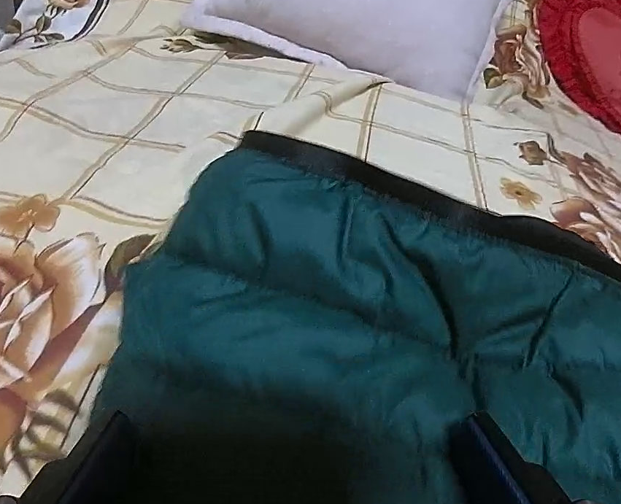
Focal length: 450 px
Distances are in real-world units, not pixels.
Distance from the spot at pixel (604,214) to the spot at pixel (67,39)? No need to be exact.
30 inches.
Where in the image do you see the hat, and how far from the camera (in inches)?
I can't tell, because I don't see any hat.
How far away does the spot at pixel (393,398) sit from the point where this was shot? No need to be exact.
5 inches.
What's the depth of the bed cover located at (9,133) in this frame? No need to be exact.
12 inches.
